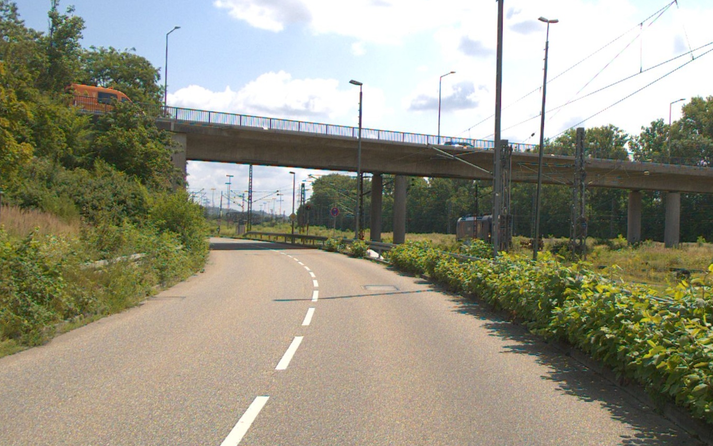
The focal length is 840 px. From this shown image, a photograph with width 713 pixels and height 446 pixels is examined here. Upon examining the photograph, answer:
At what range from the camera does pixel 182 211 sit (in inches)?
1315

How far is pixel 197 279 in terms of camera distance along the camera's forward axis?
2593 cm

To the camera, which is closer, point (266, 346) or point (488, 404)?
point (488, 404)

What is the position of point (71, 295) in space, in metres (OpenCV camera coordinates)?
(-4.44, 1.08, 13.61)

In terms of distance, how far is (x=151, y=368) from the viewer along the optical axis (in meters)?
9.58

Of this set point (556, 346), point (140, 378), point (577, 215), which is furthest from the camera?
point (577, 215)

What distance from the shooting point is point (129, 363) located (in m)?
9.88

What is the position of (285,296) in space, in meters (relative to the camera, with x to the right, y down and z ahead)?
(-1.62, 1.60, 19.57)

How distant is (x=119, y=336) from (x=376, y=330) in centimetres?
378

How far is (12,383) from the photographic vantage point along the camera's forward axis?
8680 mm

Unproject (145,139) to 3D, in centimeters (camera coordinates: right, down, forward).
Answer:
(-1234, -467, 5083)

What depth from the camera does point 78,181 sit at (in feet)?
146

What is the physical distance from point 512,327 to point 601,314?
449cm

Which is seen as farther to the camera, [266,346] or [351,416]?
[266,346]

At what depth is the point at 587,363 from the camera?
9.65 meters

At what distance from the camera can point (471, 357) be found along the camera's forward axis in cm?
1016

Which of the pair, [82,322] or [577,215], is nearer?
[82,322]

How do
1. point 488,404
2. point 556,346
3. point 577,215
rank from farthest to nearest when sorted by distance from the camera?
point 577,215 → point 556,346 → point 488,404

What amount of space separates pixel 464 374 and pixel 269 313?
7.32 metres

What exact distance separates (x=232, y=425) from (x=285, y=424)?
420 millimetres

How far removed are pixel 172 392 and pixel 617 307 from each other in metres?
4.42

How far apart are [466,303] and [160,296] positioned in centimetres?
719

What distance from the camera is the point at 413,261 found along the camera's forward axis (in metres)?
28.7
